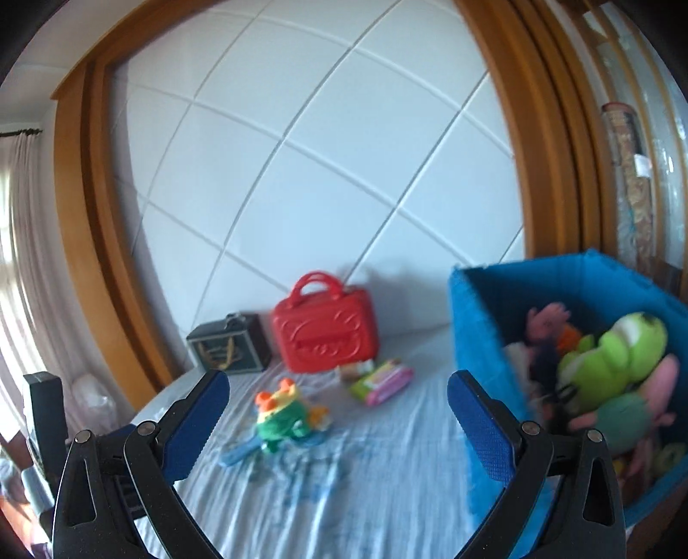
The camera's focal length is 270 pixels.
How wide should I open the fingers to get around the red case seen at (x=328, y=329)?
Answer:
Probably around 0.284 meters.
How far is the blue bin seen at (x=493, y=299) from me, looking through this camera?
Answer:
Roughly 0.526 meters from the viewpoint.
